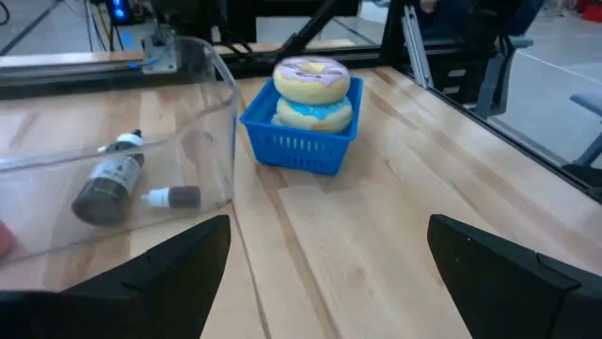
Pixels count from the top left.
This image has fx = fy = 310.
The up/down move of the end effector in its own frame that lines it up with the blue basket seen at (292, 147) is 0.025 m down.
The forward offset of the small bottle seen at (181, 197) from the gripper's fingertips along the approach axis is 0.137 m.
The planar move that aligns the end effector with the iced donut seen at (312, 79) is 0.002 m left and 0.039 m up.
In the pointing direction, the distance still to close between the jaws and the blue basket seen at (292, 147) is 0.199 m.
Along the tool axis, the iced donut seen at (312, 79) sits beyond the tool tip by 0.216 m.
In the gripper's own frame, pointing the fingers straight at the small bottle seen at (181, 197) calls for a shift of 0.114 m left and 0.052 m down.
